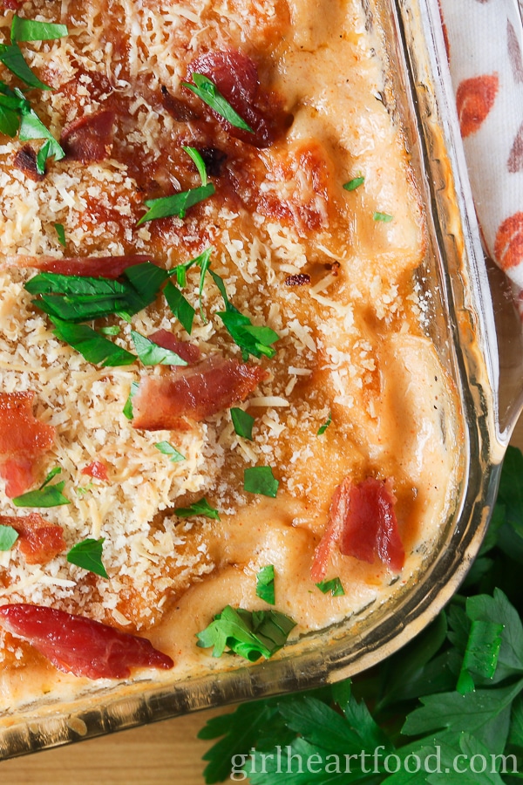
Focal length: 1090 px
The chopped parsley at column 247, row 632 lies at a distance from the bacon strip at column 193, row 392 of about 6.9 centimeters.
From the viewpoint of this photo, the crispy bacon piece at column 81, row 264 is 29.7 centimeters away.
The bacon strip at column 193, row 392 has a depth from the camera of 29.8 centimeters.
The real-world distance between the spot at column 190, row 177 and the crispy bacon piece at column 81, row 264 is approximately 4.0 centimeters.
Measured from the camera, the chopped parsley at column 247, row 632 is 30.7 centimeters away.
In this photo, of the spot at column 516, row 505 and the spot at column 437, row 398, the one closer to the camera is the spot at column 437, row 398.
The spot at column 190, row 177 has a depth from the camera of 30.7 centimeters.
